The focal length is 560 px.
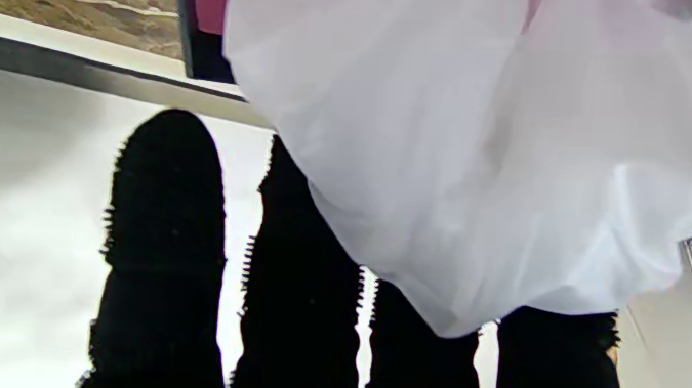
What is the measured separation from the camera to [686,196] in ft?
0.23

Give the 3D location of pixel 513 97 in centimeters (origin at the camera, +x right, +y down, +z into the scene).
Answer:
(2.3, -1.3, 7.4)

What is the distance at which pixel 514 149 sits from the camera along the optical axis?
74mm

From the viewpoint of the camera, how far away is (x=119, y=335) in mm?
90

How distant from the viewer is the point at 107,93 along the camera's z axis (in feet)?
1.27

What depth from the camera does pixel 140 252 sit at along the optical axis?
0.09 meters

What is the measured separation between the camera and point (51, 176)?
36.5cm

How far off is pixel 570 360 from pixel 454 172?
4.1 cm

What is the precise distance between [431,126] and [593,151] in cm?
2.2

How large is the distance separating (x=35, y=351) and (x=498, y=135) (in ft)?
1.15

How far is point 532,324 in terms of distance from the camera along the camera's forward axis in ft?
0.31

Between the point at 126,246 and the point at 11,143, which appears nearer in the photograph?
the point at 126,246

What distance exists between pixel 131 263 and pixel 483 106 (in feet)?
0.20

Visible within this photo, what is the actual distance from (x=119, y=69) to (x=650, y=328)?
564mm

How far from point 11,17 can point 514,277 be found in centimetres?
31.9

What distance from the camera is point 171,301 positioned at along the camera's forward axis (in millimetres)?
92

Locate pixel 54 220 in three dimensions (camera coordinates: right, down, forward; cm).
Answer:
(-17.5, 1.6, 36.2)

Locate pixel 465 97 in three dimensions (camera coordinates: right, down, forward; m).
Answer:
(0.016, -0.013, 0.075)

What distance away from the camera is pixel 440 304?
0.279ft
